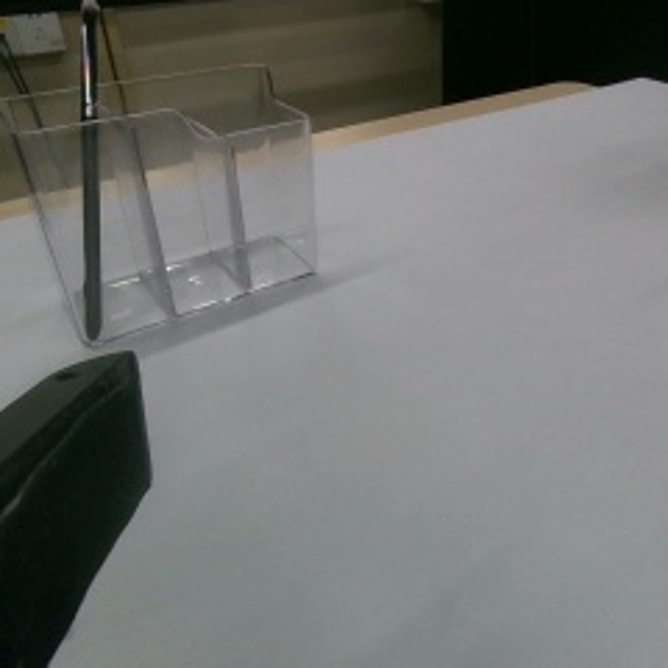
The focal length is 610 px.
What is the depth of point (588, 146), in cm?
51.1
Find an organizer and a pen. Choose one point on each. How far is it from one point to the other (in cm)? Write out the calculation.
Organizer: at (196, 140), depth ≈ 26.1 cm
Pen: at (87, 187), depth ≈ 24.6 cm
Offset in the image plane ≈ 4.7 cm
Depth offset = 26.1 - 24.6 = 1.5 cm
Total distance = sqrt(offset in the image plane^2 + depth offset^2) = sqrt(4.7^2 + 1.5^2) = 4.9 cm
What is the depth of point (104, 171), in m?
0.25
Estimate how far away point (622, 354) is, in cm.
27.9
